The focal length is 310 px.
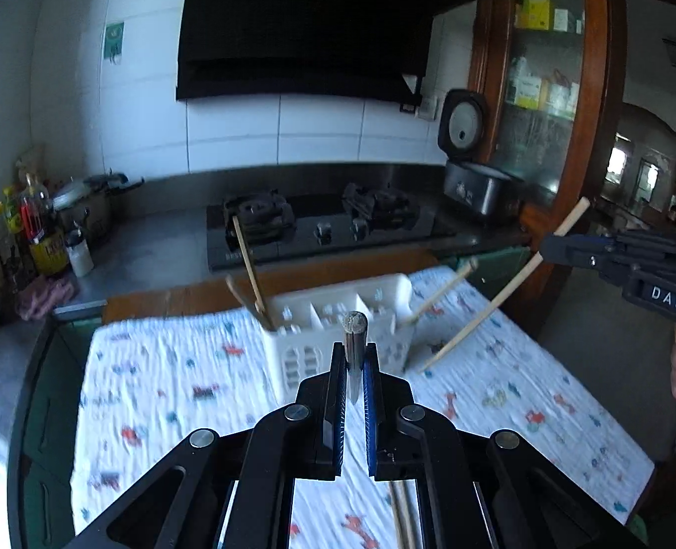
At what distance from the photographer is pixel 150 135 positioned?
0.815 m

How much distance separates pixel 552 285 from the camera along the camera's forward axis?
105.8 cm

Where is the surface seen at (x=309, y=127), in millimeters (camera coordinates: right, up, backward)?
(-108, 536, -1032)

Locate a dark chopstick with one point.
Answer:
(355, 324)

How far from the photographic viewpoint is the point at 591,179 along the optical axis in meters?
0.792

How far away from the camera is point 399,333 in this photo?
369 mm

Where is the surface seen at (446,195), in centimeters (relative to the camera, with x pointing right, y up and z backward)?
(42.0, 31.0, -111.9)

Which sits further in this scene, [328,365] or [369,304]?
[369,304]

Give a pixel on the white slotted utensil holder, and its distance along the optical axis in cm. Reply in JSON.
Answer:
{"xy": [298, 352], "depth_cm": 31.9}

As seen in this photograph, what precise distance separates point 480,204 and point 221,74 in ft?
3.235

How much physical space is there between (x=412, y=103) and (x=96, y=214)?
118.9 cm

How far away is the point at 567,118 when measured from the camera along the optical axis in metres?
0.801

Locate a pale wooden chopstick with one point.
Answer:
(492, 307)

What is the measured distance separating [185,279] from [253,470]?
2.166ft

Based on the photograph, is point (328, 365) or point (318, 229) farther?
point (318, 229)

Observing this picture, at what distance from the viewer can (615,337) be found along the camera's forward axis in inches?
64.40

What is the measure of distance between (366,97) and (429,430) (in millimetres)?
1139

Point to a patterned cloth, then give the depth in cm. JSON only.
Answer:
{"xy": [164, 391], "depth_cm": 36.8}

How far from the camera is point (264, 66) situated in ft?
2.625

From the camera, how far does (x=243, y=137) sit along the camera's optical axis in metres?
0.961

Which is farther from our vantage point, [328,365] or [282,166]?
[282,166]
